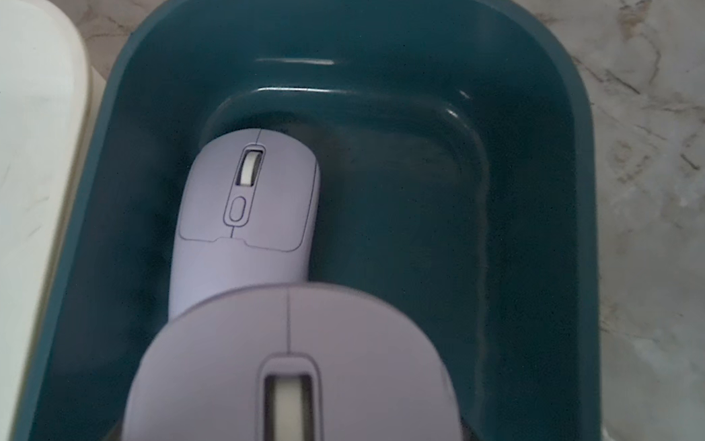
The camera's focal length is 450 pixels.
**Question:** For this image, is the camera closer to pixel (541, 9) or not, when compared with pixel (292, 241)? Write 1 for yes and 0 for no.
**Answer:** 0

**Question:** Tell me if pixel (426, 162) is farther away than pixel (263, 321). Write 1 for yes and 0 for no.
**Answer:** 1

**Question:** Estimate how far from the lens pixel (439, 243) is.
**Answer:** Roughly 199 mm.

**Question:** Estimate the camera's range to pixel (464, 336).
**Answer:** Roughly 194 mm.

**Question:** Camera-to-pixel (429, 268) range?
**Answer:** Roughly 198 mm.

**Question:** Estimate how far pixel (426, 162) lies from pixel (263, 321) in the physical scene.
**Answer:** Roughly 143 mm.

